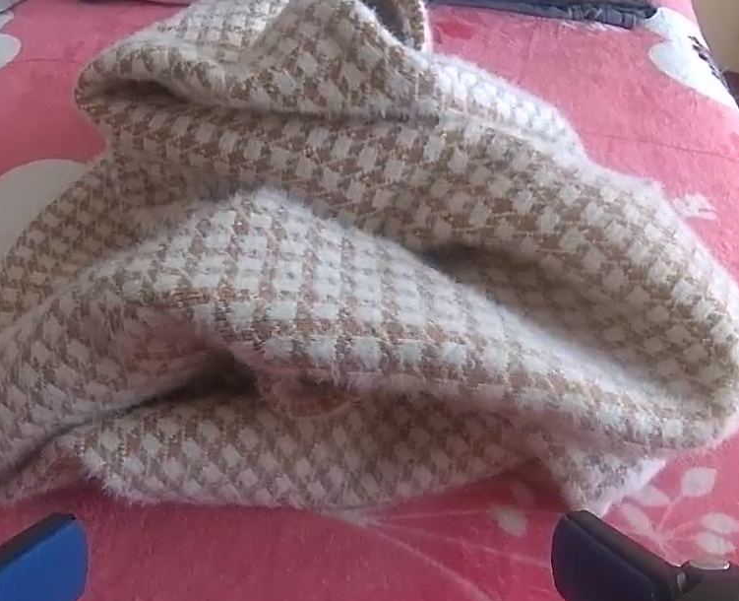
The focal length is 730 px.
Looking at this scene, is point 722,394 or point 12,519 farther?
point 12,519

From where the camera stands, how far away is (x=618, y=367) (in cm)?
26.3

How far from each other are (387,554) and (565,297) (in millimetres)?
133

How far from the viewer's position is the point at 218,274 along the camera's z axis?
0.791 feet

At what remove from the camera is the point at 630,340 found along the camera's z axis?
0.270 m

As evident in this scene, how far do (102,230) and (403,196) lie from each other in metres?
0.186

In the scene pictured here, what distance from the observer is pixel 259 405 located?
0.302m

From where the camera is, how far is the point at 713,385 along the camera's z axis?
0.843 ft

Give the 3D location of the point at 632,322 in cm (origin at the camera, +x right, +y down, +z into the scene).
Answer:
(10.0, 0.7, 26.9)

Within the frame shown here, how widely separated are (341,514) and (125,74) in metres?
0.212

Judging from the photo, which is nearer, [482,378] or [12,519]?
[482,378]

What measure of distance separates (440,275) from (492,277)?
1.13 inches

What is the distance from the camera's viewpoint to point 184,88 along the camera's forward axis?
285mm

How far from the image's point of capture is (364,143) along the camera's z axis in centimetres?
28.5

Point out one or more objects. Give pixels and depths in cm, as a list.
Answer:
- checked knit (349,281): 25.0 cm

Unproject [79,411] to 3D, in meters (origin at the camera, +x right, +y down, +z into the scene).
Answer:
(-0.113, 0.042, 0.269)

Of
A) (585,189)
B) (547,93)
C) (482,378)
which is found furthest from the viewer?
(547,93)

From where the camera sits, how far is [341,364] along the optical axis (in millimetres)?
230
